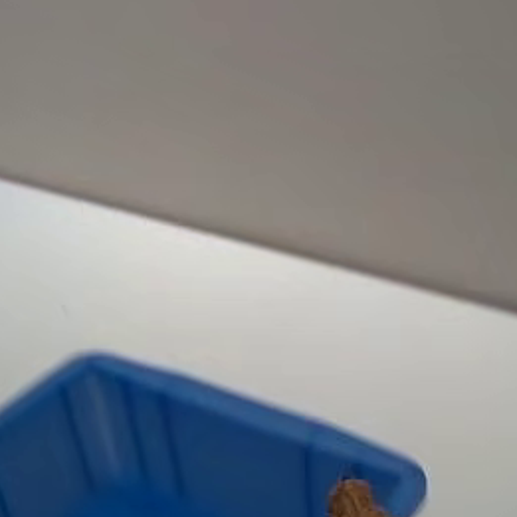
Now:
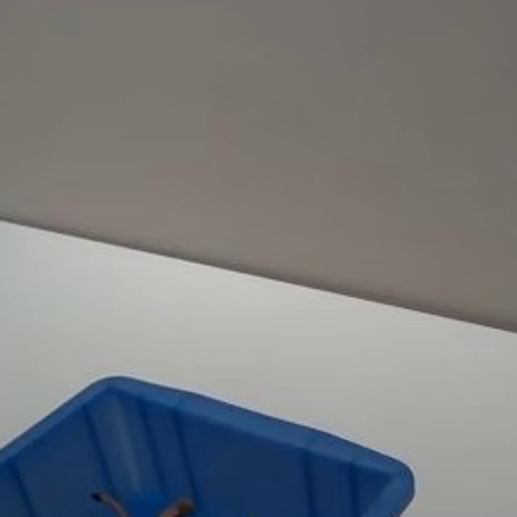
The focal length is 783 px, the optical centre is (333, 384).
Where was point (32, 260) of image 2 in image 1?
[1, 217]
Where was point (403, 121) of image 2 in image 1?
[408, 87]
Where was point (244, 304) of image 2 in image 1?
[229, 273]
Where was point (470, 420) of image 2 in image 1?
[469, 408]
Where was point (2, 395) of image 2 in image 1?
out of view
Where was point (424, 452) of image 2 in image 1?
[422, 441]
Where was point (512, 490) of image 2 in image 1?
[514, 485]
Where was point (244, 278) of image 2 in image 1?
[229, 245]
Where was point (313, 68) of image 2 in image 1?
[314, 24]
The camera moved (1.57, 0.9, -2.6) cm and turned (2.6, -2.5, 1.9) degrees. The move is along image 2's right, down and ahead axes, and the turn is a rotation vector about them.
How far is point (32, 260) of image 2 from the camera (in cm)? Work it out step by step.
In image 1: (1, 217)
Lens distortion: small
Without the rotation = (1, 217) rotated by (-2.6, 2.5, -1.9) degrees = (39, 267)
Disparity in x = 39 - 32 = 7 px, too small to triangulate
Estimated depth ≈ 69.0 cm
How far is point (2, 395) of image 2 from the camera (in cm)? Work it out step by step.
In image 1: out of view, so can't triangulate
Estimated depth ≈ 52.2 cm
